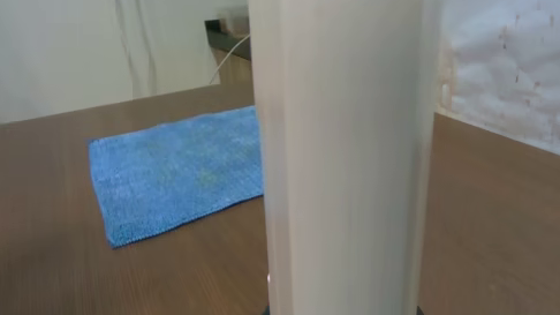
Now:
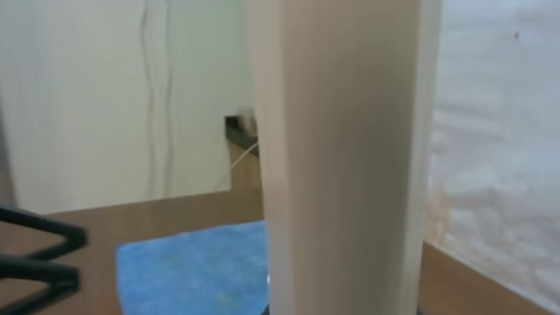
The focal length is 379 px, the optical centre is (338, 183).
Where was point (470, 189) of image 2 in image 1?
[480, 37]
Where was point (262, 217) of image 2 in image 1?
[252, 103]
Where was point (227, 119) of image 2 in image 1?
[208, 23]
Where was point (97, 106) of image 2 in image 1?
[61, 19]
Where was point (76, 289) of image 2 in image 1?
moved
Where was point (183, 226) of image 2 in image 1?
[162, 119]
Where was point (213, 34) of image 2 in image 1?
out of view
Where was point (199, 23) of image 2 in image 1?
out of view
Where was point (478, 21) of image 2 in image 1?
out of view
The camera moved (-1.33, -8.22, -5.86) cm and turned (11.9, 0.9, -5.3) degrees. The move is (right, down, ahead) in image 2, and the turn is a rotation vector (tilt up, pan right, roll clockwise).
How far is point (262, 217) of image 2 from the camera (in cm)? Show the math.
Same point in image 1: (252, 103)
Lens distortion: small
Corrected for the turn = (252, 103) rotated by (-11.9, -0.9, 5.3) degrees = (252, 175)
Disparity in y = 175 - 217 = -42 px
Pixels from centre = 175 - 183 = -8 px
Depth = (focal length · move down - pixels from centre · move ahead) / disparity = (379 · (-8.22) - (-8) · (-5.86)) / (-42) = (-3115.38 - 46.88) / (-42) = -3162.26 / (-42) = 75.3 cm
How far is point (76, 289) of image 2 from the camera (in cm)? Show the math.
Same point in image 1: it moved, so can't triangulate
Depth by eye ≈ 22.4 cm
